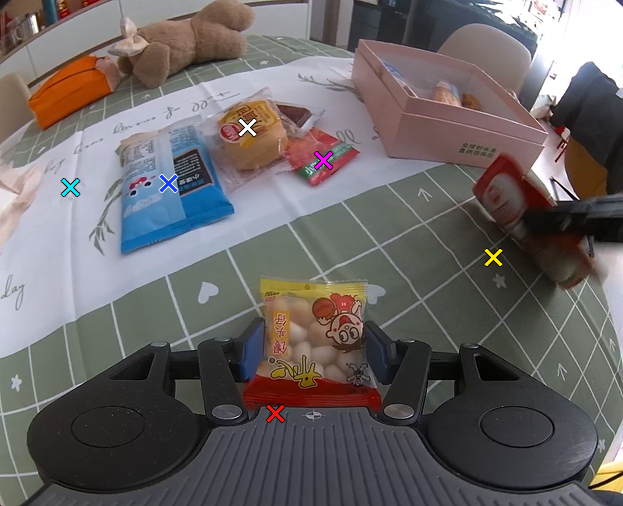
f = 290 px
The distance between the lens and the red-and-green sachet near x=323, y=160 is 24.1 cm.
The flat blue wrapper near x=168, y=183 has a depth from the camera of 20.6 cm.
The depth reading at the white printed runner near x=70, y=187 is 22.0 cm.
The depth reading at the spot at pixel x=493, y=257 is 20.6 cm.
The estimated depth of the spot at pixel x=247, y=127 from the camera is 21.4 cm.
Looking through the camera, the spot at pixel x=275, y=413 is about 6.1 cm away.
